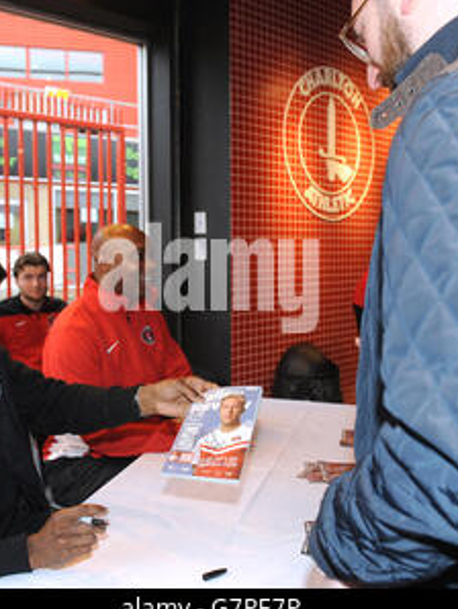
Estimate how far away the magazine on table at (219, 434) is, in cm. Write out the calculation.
Edges: (164, 472), (261, 388)
Physical size ~ 32.2 cm
Apparent size = sqrt((261 - 164)**2 + (472 - 388)**2) = 128 px
Focal length ~ 610 px
Depth = focal length * physical size / apparent size = 610 * 32.2 / 128 = 153.5 cm
